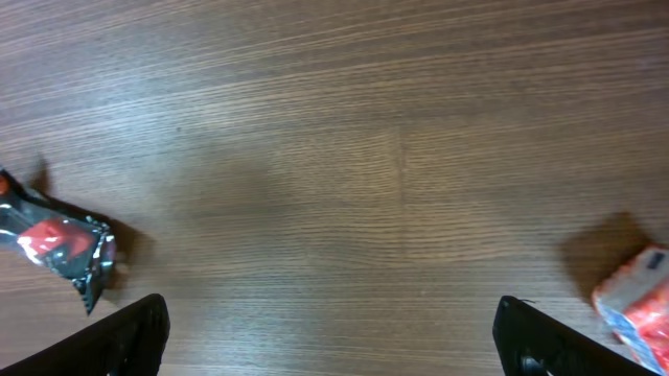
fingertip plane to the pink-orange tissue pack at [630, 297]: 8.5 cm.
left or right the pink-orange tissue pack at [630, 297]: Right.
